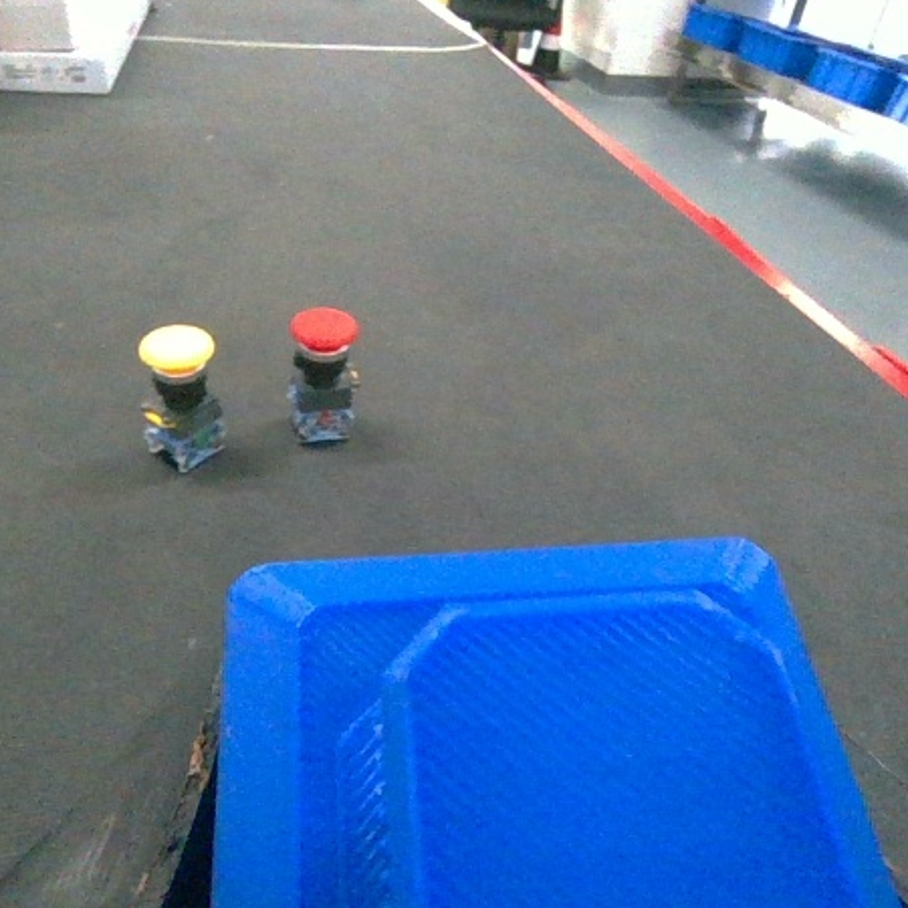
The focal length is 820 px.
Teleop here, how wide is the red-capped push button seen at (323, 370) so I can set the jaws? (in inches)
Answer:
1.5 inches.
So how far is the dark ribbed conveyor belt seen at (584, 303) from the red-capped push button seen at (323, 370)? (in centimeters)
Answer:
31.2 centimeters.
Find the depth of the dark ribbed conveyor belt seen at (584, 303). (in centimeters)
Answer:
69.5 centimeters.
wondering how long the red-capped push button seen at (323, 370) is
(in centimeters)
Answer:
8.4 centimeters.
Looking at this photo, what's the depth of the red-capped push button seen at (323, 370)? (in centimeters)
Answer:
47.0 centimeters.
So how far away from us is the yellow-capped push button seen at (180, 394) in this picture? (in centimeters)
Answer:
44.2 centimeters.
